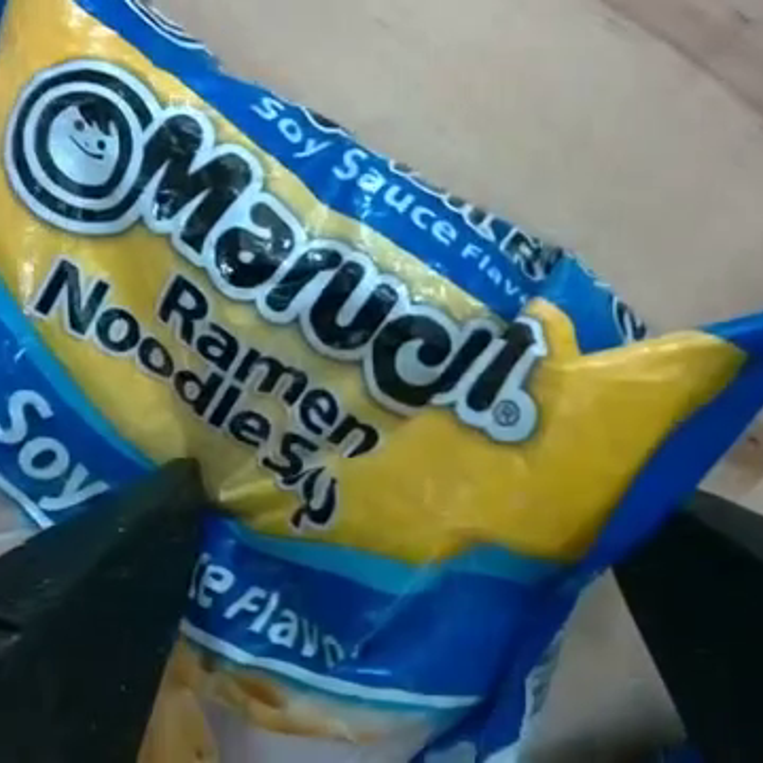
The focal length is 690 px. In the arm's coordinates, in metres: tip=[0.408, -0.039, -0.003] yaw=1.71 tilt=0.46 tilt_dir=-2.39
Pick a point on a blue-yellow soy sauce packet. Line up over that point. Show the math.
Blue-yellow soy sauce packet: at (316, 361)
Where the gripper would land: (422, 503)
Offset right in the picture ~ -0.007 m
Offset up in the picture ~ 0.020 m
Picture right, in the arm's axes = (cos(yaw), sin(yaw)) = (cos(1.71), sin(1.71)) = (-0.139, 0.990)
Picture up, in the arm's axes = (-sin(yaw), cos(yaw)) = (-0.990, -0.139)
Move = offset right * picture right + offset up * picture up = -0.007 * (-0.139, 0.990) + 0.020 * (-0.990, -0.139) = (-0.019, -0.010) m
Target = tip + move = (0.408, -0.039) + (-0.019, -0.010) = (0.389, -0.049) m
Length of the move = sqrt((-0.019)**2 + (-0.010)**2) = 0.021 m
Lined up to begin with (within 0.02 m)? 0.021 >= 0.02, so no
